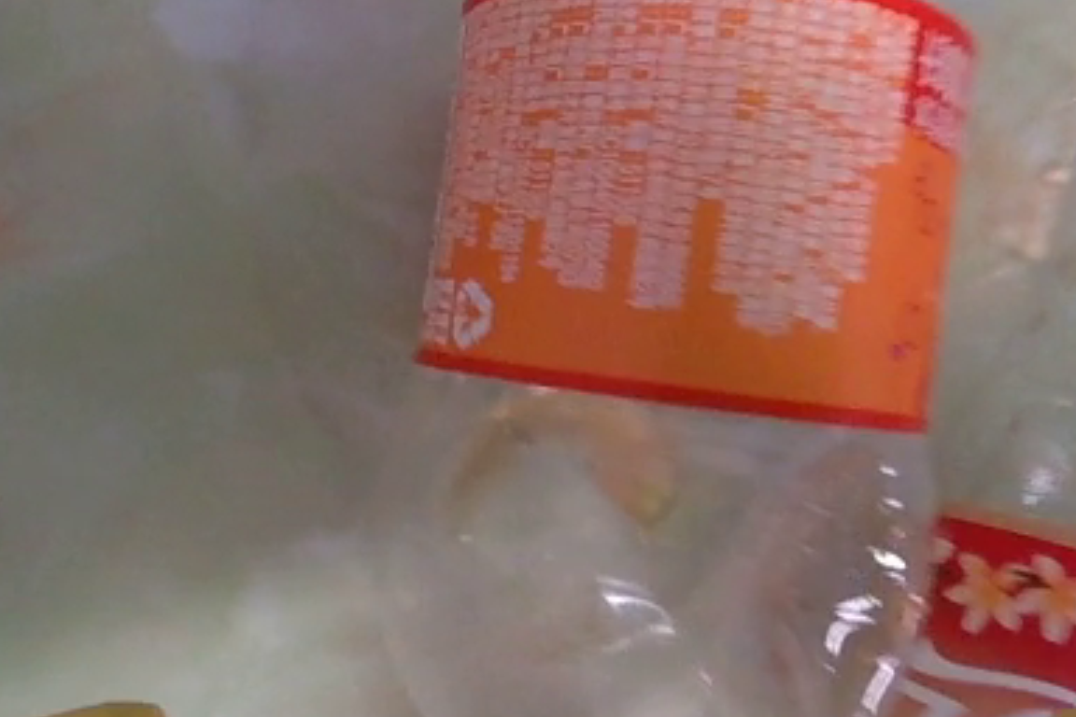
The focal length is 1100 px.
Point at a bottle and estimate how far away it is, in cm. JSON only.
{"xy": [657, 497], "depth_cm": 10.0}
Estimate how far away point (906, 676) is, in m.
0.132
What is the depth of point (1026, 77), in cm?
17.7
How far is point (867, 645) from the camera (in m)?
0.109
